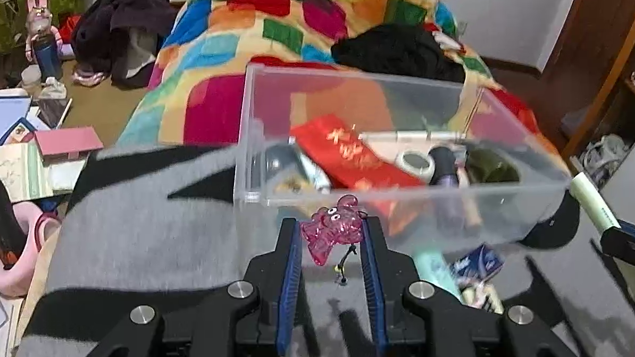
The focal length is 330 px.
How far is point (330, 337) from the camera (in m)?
0.17
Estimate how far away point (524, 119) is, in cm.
68.5
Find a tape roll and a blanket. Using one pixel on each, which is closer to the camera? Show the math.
Tape roll: at (410, 161), depth ≈ 28.5 cm
Blanket: at (268, 10), depth ≈ 72.0 cm
Depths: 28.5 < 72.0
Closer to the camera: tape roll
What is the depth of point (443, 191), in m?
0.19
